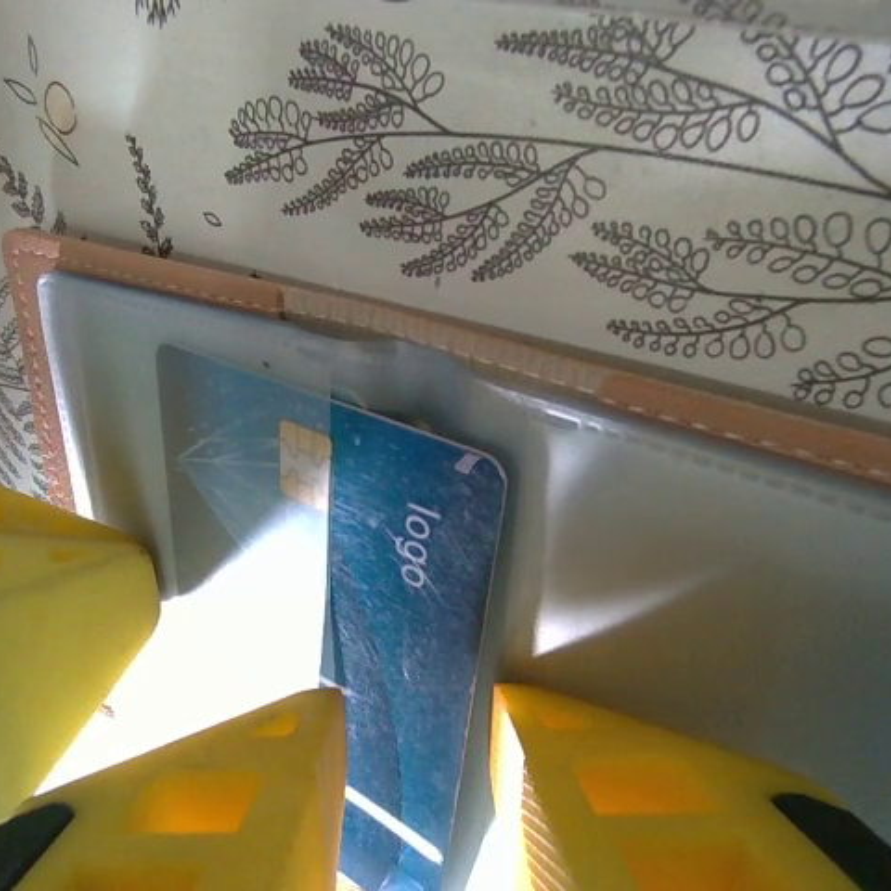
[request] What is the fingertip distance to the teal-blue credit card @ <414, 539>? I need it in millimetres. Reply in plain English.
[reply] 24 mm in a straight line.
